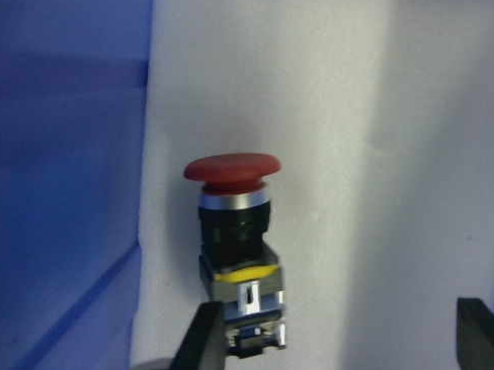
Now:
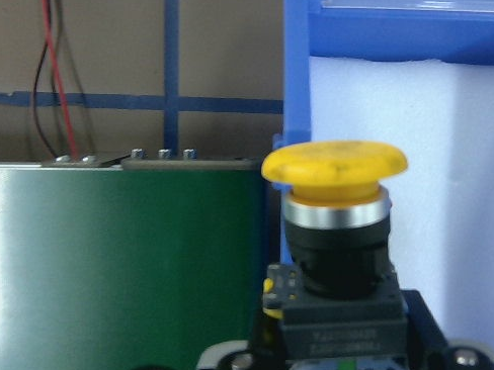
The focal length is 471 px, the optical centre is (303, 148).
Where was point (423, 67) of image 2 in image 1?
out of view
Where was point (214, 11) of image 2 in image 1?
out of view
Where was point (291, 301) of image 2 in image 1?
moved
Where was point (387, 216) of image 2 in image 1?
moved
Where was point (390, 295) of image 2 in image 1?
moved
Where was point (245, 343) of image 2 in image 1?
on the gripper
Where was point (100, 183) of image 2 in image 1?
out of view
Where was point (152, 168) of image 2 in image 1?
out of view
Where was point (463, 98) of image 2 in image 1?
[402, 23]
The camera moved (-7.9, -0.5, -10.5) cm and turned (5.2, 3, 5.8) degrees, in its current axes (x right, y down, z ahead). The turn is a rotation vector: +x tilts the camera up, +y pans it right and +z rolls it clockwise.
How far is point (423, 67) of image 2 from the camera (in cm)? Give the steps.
In image 1: out of view, so can't triangulate
Depth ≈ 31.0 cm
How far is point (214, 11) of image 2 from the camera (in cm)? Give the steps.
In image 1: out of view, so can't triangulate
Depth ≈ 32.4 cm
